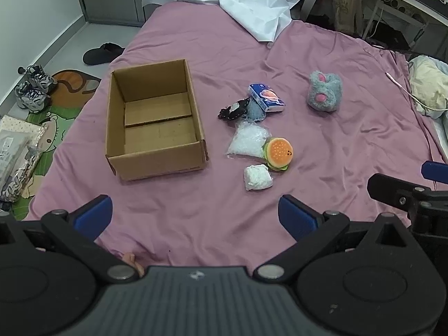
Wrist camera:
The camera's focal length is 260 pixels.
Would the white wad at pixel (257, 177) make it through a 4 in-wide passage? Yes
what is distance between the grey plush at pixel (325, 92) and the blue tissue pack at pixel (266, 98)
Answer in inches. About 4.6 in
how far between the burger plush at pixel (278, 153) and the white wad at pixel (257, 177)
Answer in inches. About 2.3 in
